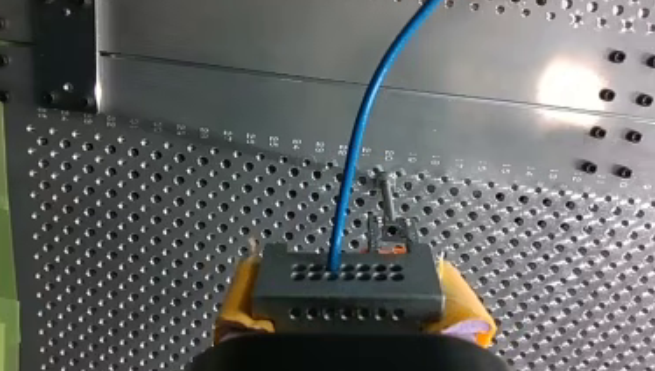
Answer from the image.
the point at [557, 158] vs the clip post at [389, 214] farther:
The point at [557, 158].
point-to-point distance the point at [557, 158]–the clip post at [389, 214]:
17.2 centimeters.
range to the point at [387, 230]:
34.1 centimeters.
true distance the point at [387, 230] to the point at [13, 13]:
35.2 centimeters.
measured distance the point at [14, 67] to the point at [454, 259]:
40.9 centimeters.
